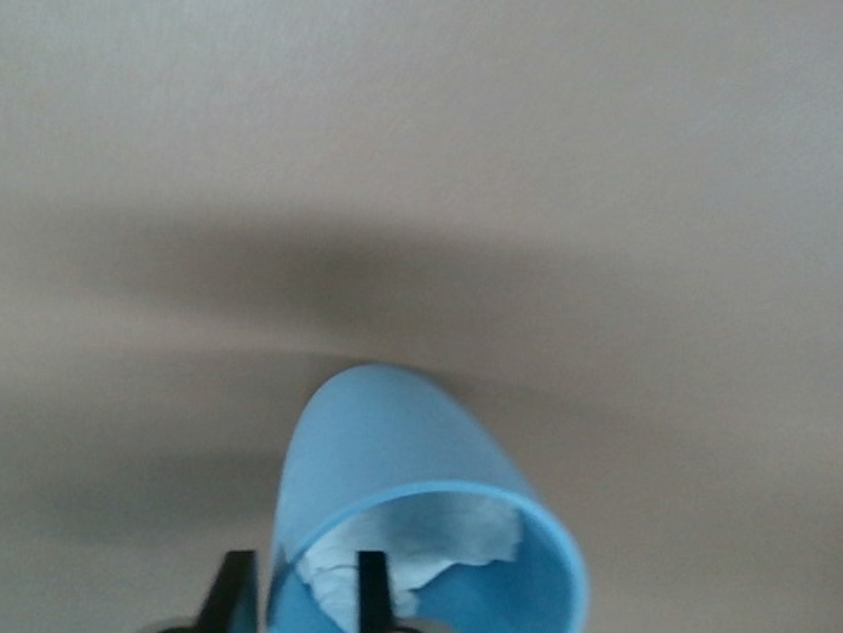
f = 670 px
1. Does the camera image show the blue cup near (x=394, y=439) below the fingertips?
no
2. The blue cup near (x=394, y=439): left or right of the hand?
right
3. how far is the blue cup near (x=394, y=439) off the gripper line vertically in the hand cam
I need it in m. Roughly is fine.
up: 0.03
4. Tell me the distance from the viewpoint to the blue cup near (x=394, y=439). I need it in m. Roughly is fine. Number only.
0.18
